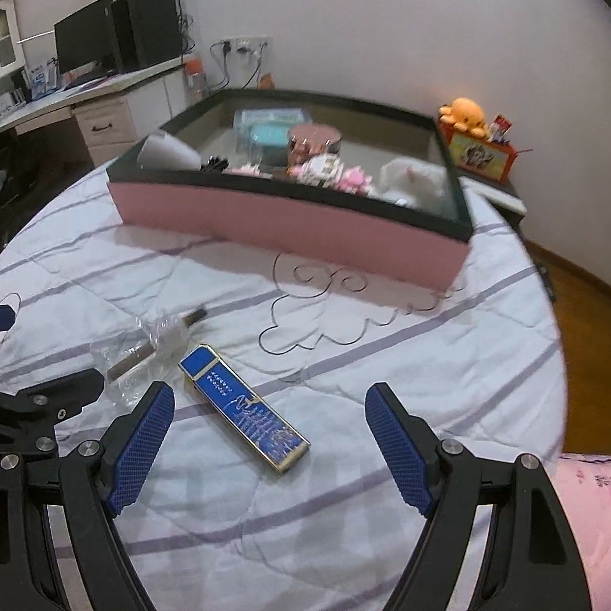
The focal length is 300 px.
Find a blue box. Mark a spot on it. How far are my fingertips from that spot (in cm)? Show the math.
Where the fingertips would meet: at (270, 392), depth ≈ 12.9 cm
Blue box: at (274, 439), depth ≈ 13.1 cm
Forward = object depth - fingertip depth = 13.1 - 12.9 = 0.2 cm
Right of the fingertips ≈ 0.2 cm
Down from the fingertips ≈ 2.3 cm
Straight-line distance = sqrt(forward^2 + right^2 + down^2) = sqrt(0.2^2 + 0.2^2 + 2.3^2) = 2.3 cm
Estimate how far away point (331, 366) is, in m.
0.162
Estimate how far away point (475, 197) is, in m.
0.262
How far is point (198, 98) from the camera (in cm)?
110.5
